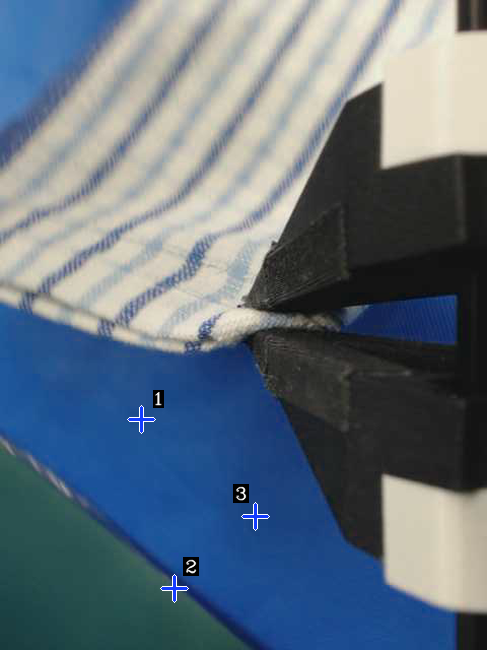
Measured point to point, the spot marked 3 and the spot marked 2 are 0.047 metres apart.
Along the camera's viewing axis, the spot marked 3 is 0.252 metres out.
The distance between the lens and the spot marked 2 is 0.262 metres.
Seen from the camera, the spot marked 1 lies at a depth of 0.270 metres.
